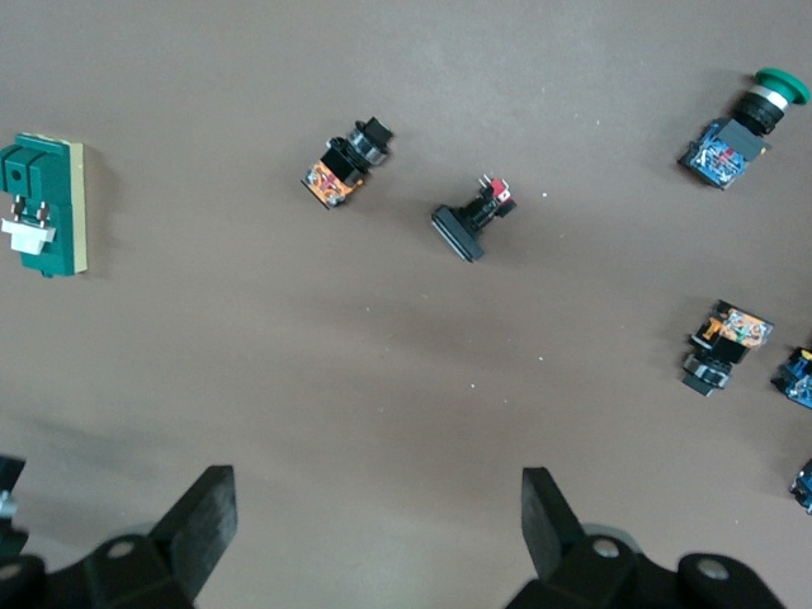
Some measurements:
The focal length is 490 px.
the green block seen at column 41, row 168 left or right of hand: left
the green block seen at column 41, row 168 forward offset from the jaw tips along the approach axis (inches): 10.1
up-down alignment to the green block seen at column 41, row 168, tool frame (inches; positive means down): -5.7
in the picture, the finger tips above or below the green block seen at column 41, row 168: below
